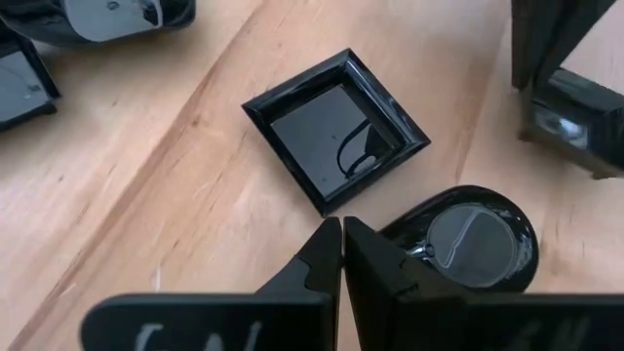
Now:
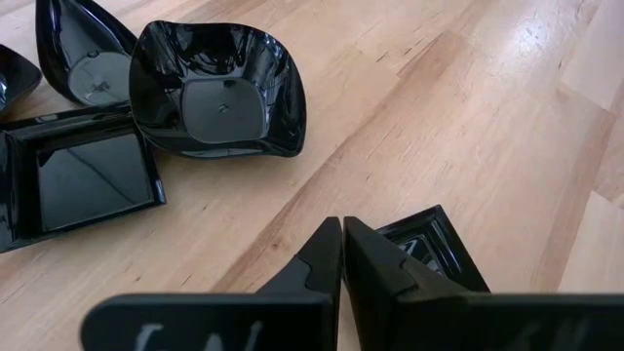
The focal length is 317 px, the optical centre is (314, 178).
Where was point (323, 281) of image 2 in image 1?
on the gripper
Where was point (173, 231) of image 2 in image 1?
[86, 130]
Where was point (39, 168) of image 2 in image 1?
out of view
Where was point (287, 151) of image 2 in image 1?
[180, 22]
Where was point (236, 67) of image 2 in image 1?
out of view
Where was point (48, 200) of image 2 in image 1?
out of view
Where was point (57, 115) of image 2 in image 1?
out of view
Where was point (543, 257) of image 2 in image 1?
[465, 86]
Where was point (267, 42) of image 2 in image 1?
out of view
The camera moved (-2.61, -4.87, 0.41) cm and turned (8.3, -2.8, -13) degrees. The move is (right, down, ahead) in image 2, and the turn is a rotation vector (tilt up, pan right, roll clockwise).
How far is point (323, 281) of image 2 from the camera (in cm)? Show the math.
Match in image 1: it moves with the camera, so can't triangulate
Depth by eye ≈ 6.3 cm
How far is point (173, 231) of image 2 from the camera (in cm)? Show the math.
Match in image 1: (86, 130)
Lens distortion: small
Without the rotation = (86, 130) rotated by (-8.3, 2.8, 13) degrees = (124, 131)
Parallax in y = 131 - 231 = -100 px
Pixels from centre = 131 - 178 = -47 px
Depth = (focal length · move down - pixels from centre · move ahead) / parallax = (317 · (-4.87) - (-47) · 0.41) / (-100) = (-1543.79 - (-19.27)) / (-100) = -1524.52 / (-100) = 15.2 cm
